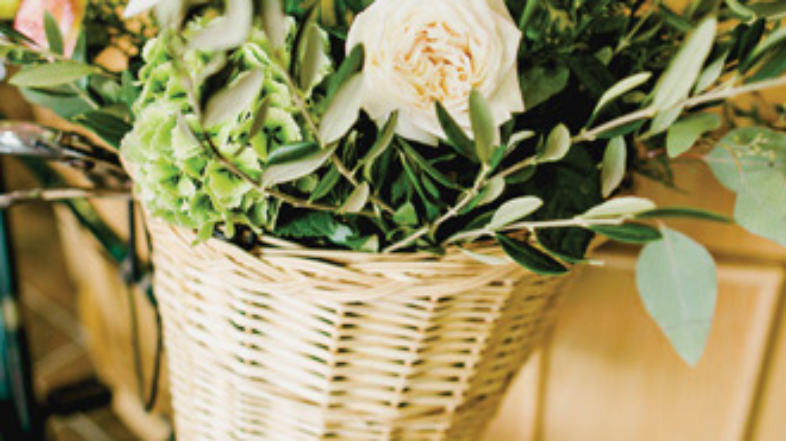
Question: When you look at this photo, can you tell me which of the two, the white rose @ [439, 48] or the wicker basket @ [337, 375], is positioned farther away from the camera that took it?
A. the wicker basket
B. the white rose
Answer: A. the wicker basket

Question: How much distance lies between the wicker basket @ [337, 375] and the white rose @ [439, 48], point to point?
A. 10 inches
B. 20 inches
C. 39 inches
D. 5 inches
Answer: A. 10 inches

